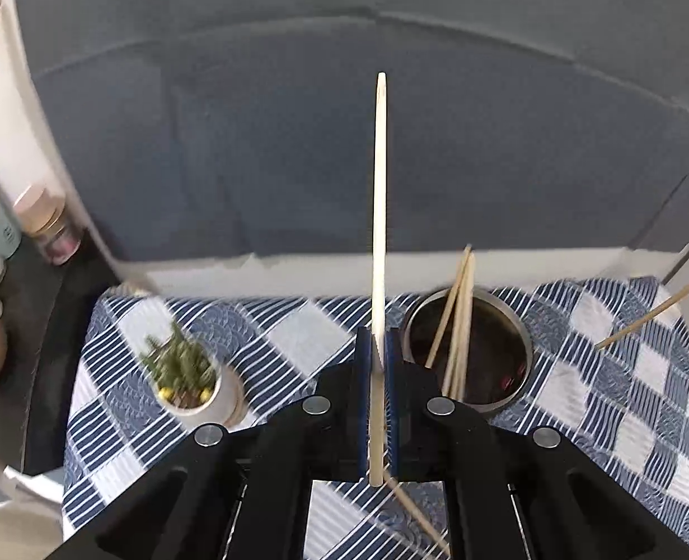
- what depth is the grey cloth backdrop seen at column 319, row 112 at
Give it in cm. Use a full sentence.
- From the viewpoint of this photo, the grey cloth backdrop seen at column 319, row 112 is 29.9 centimeters away.
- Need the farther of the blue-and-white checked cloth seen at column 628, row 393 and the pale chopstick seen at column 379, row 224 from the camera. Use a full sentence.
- Depth comparison of the blue-and-white checked cloth seen at column 628, row 393 and the pale chopstick seen at column 379, row 224: the farther is the blue-and-white checked cloth.
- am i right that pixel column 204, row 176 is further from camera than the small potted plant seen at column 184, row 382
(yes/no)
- Yes.
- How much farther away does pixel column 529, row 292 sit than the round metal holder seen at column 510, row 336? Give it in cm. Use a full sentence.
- The depth gap between the round metal holder seen at column 510, row 336 and the farther pixel column 529, row 292 is 20.8 centimeters.
